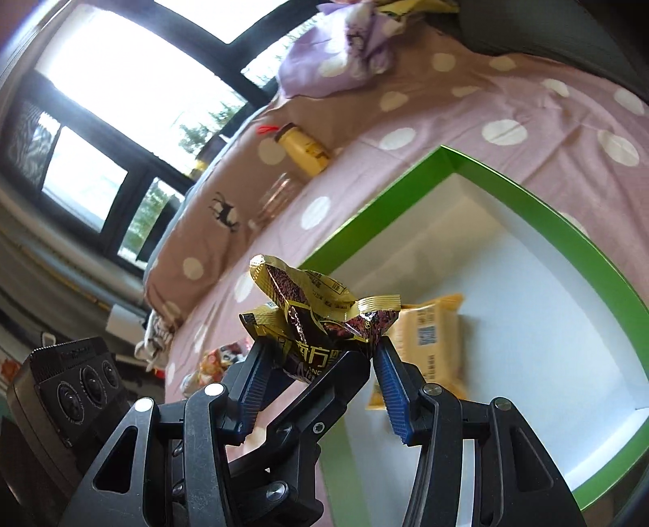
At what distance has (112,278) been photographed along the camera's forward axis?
1.091m

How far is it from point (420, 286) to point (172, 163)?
4.364 feet

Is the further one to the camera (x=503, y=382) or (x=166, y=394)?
(x=166, y=394)

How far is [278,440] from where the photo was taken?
74mm

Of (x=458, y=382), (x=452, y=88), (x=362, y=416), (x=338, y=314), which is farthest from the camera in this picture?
(x=452, y=88)

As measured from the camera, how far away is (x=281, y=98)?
19.72 inches

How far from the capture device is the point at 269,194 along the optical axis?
56.6cm

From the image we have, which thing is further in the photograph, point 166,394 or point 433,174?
point 166,394

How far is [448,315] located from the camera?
171 millimetres

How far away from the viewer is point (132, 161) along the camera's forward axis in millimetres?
885

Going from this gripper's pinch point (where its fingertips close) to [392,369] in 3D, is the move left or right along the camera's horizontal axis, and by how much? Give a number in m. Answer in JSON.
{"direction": "right", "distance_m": 0.026}

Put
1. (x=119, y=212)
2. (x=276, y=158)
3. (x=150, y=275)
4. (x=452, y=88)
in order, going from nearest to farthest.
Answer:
1. (x=452, y=88)
2. (x=276, y=158)
3. (x=150, y=275)
4. (x=119, y=212)

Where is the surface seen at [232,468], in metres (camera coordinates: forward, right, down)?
(0.068, -0.033, 0.070)

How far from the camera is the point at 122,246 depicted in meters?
1.167

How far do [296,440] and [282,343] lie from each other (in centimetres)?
4.2

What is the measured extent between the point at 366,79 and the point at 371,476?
2.066 ft

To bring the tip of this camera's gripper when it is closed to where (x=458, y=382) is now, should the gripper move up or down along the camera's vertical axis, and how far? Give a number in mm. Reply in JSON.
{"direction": "down", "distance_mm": 37}

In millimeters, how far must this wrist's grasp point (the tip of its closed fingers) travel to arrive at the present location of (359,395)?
115

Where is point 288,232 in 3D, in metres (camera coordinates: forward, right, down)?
(0.467, -0.065, -0.084)

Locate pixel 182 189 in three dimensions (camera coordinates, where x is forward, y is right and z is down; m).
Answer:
(1.096, -0.725, -0.453)

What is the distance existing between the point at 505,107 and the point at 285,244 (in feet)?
1.494

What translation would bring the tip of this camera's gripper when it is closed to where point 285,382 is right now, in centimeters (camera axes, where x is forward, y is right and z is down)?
(1.0, -2.3, 2.6)

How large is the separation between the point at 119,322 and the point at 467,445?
4.690 ft

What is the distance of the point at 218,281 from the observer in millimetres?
623

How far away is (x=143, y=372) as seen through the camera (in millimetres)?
1166

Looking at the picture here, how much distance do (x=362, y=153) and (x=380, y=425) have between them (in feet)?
1.414

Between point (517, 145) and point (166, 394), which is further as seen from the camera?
point (166, 394)
